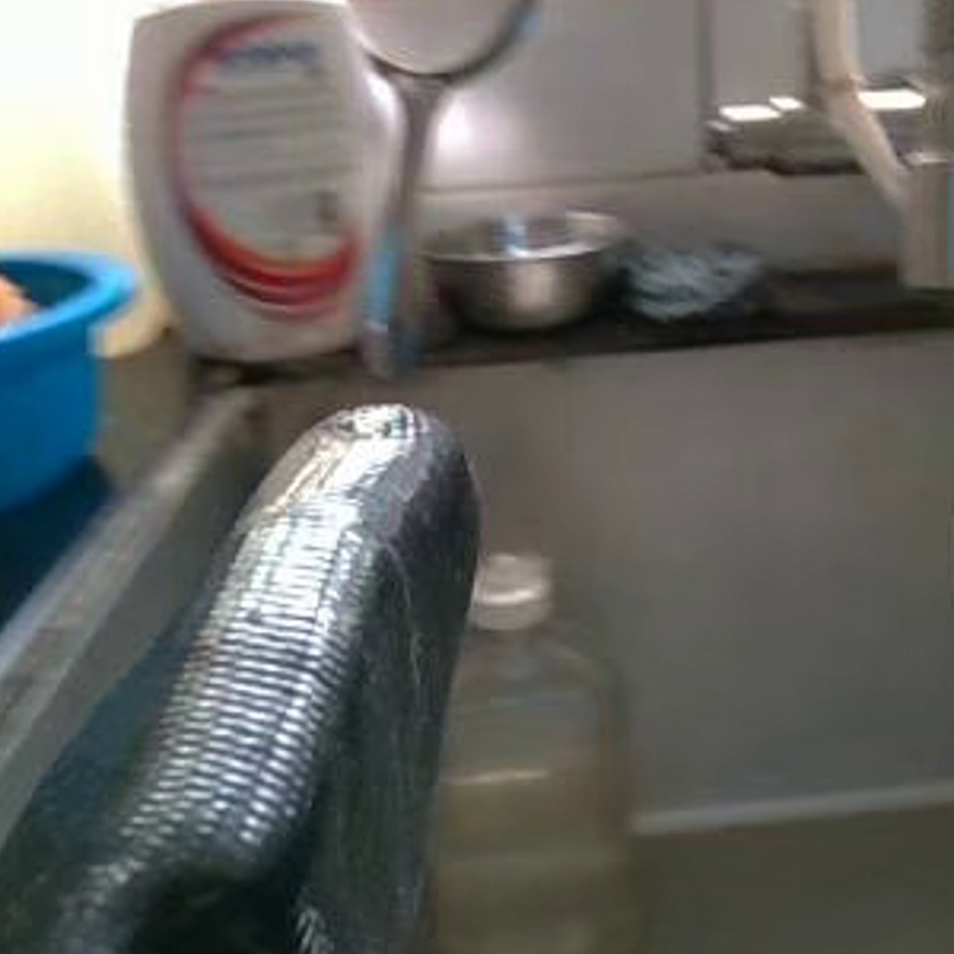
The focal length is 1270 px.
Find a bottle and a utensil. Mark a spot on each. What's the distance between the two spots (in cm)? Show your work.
Bottle: at (532, 882), depth ~ 49.5 cm
Utensil: at (510, 275), depth ~ 48.9 cm
Difference across the image ~ 23.6 cm
Depth difference = 49.5 - 48.9 = 0.6 cm
Straight-line distance = sqrt(difference across the image**2 + depth difference**2) = sqrt(23.6**2 + 0.6**2) = 23.6 cm
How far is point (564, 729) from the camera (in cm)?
48.4
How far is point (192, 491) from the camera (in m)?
0.40
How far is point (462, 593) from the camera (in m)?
0.10
